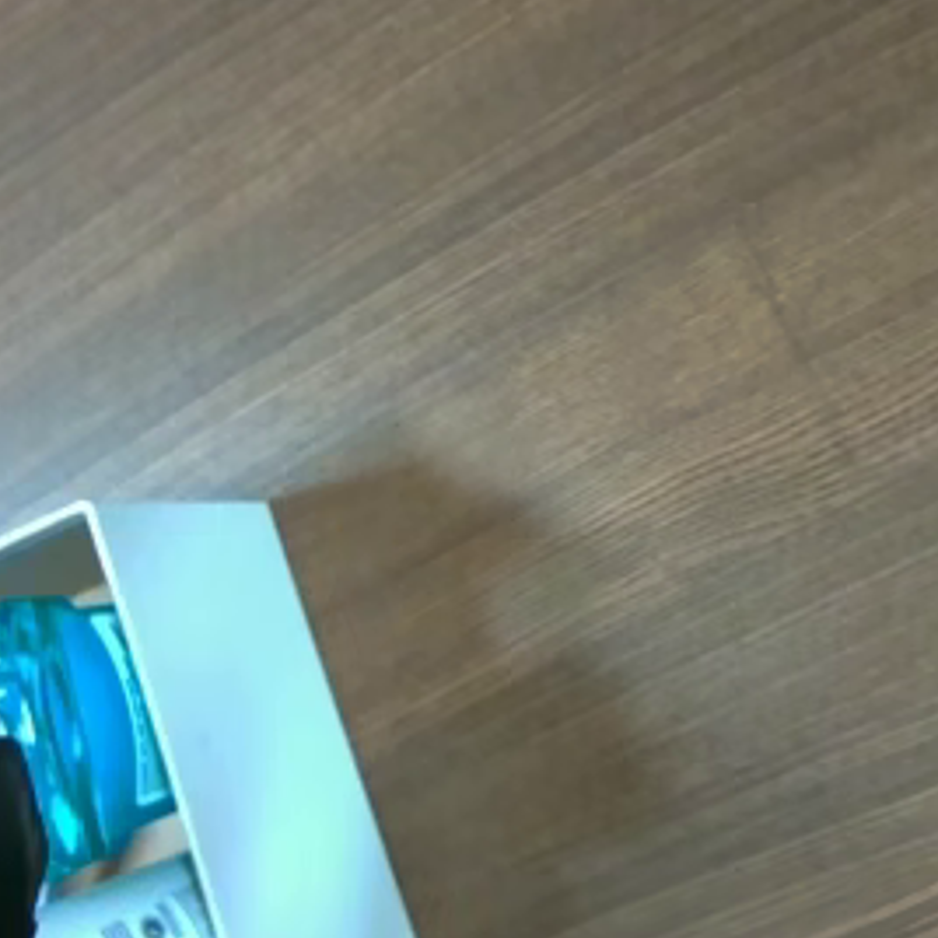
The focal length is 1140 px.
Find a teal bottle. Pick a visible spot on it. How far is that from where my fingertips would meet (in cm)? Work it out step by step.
Where the fingertips would meet: at (610, 798), depth ~ 9.5 cm
Teal bottle: at (36, 663), depth ~ 30.4 cm
Forward = object depth - fingertip depth = 30.4 - 9.5 = 20.9 cm
Right of the fingertips ~ -15.5 cm
Down from the fingertips ~ 4.1 cm
Straight-line distance = sqrt(forward**2 + right**2 + down**2) = sqrt(20.9**2 + (-15.5)**2 + 4.1**2) = 26.3 cm
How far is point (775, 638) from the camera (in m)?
0.381
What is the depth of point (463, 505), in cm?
41.3
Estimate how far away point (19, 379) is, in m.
0.466
